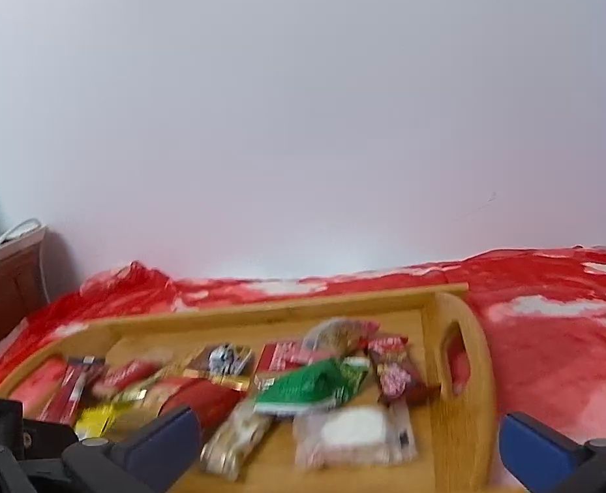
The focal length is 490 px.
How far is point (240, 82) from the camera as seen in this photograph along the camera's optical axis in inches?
24.77

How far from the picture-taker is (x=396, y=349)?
0.316m

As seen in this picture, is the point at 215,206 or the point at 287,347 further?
the point at 215,206

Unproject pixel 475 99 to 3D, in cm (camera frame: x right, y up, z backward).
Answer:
(21.2, 19.0, -56.8)

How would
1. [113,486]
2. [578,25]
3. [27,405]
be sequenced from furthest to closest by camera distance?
[578,25], [27,405], [113,486]

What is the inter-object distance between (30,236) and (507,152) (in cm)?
72.0

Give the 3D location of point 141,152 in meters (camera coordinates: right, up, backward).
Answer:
(-0.243, 0.143, -0.691)

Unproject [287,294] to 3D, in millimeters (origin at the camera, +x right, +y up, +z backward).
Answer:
(-18, -55, -562)

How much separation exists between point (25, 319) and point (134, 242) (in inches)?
8.40

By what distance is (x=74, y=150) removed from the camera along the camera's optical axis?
0.716 m

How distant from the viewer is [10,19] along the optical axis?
670 mm

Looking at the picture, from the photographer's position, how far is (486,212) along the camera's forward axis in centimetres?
60.5

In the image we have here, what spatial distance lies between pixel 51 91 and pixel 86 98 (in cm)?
7.8

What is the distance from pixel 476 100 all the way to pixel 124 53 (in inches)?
19.64

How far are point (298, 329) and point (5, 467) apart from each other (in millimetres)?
349

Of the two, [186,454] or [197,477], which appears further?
[197,477]

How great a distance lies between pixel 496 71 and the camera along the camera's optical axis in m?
0.550

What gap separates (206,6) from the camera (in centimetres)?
60.6

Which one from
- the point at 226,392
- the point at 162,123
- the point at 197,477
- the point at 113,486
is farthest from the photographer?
the point at 162,123

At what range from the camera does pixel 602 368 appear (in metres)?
0.280

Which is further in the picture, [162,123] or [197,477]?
[162,123]

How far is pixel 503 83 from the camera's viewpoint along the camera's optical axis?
55.2 cm

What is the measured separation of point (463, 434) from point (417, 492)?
0.119 feet
